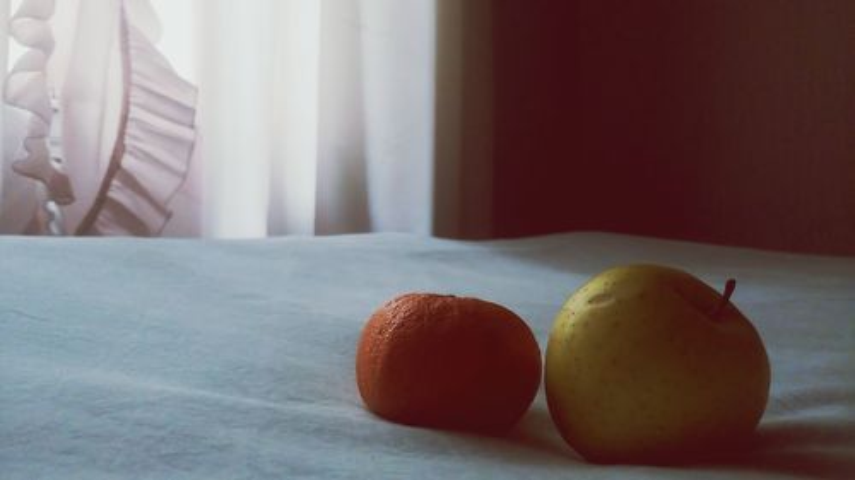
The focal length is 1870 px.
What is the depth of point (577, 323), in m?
0.659
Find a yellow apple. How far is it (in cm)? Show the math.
Pixel: (654, 368)
Opposite edges: (546, 357), (768, 380)
Size in pixels = √((768 − 546)² + (380 − 357)²) = 223 px
True size ≈ 7.7 cm
Distance from the camera = focal length × true size / size in pixels = 1870 × 7.7 / 223 = 64.6 cm
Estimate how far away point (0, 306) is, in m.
0.794
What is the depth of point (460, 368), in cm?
67.7
